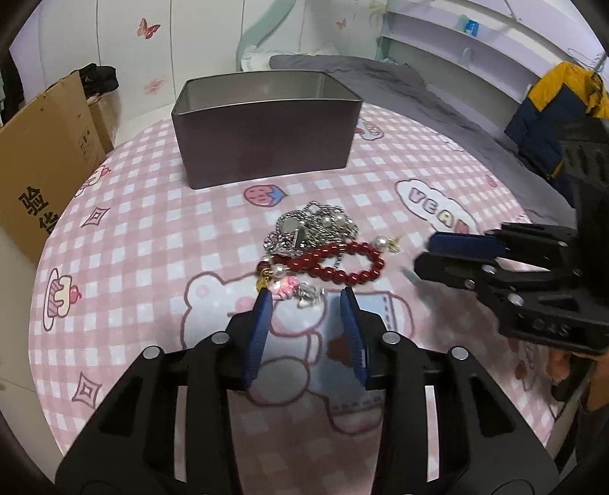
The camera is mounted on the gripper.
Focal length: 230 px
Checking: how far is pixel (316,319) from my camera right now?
~0.122 metres
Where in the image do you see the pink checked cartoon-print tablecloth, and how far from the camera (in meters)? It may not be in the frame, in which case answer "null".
(152,236), 0.141 metres
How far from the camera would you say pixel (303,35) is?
~1.085 metres
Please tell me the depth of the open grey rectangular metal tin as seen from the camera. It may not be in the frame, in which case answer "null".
~0.162 metres
